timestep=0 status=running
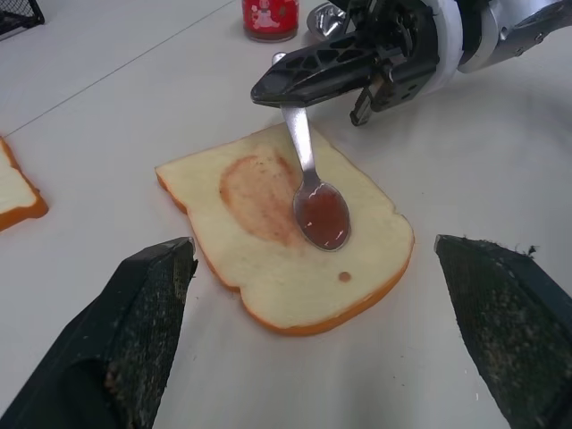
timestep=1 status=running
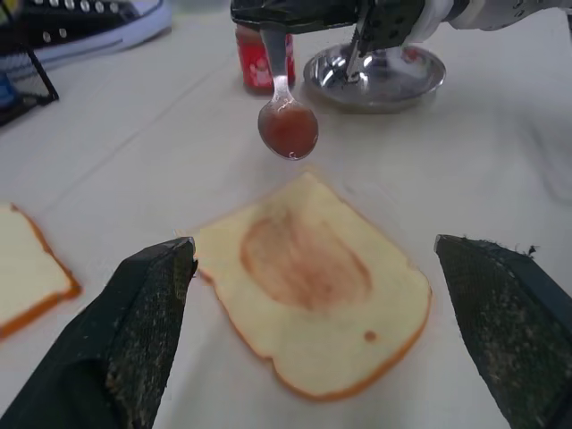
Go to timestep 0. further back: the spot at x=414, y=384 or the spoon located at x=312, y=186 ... the spoon located at x=312, y=186
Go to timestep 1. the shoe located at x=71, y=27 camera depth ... 48cm
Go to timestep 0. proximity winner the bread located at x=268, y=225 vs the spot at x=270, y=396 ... the spot at x=270, y=396
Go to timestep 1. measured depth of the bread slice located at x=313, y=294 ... 20cm
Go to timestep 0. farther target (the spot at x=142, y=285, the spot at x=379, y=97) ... the spot at x=379, y=97
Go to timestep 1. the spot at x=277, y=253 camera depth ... 23cm
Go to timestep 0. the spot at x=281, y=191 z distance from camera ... 22cm
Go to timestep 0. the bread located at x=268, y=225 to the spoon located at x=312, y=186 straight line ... 3cm
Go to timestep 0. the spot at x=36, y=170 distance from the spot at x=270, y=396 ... 22cm
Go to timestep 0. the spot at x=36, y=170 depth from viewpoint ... 24cm
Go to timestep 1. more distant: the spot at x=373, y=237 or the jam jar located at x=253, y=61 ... the jam jar located at x=253, y=61
